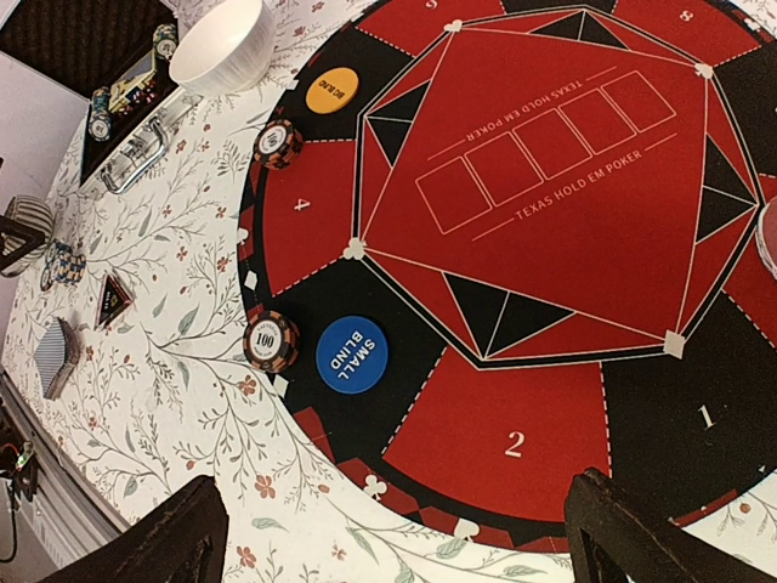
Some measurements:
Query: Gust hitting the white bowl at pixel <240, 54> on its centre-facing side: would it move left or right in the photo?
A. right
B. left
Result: B
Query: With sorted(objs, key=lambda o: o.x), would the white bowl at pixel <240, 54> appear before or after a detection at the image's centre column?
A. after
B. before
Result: B
